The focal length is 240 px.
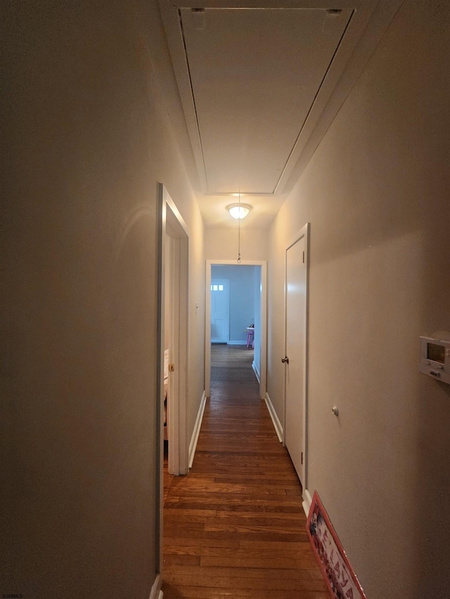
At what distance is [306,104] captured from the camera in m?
1.23

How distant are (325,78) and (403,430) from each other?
1470mm

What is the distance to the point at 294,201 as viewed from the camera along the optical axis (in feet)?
7.28

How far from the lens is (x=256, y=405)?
3.42 meters

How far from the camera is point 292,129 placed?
1.42m

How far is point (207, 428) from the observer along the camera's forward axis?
2.77 metres

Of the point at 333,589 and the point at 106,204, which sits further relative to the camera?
the point at 333,589

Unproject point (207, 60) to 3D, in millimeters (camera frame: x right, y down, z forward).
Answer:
(-72, -1005, 1005)

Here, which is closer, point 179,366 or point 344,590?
point 344,590

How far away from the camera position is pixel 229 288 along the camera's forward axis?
795 cm

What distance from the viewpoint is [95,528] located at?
65 centimetres

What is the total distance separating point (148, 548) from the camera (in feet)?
3.57

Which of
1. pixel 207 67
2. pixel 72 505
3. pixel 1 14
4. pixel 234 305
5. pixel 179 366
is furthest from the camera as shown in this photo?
pixel 234 305

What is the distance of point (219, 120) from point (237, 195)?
1.09 metres

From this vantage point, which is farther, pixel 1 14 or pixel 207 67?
pixel 207 67

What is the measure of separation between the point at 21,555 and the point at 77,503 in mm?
160

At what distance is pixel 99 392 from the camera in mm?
676

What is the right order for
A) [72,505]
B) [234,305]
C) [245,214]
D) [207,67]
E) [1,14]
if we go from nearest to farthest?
[1,14] → [72,505] → [207,67] → [245,214] → [234,305]

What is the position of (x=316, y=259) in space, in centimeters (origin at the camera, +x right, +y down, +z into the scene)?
(62, -27, 162)

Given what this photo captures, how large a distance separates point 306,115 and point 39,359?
1620mm

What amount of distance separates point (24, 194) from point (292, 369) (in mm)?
2183

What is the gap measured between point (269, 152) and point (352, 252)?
992mm

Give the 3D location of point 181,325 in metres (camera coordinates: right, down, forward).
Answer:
(-0.38, 0.22, 2.06)
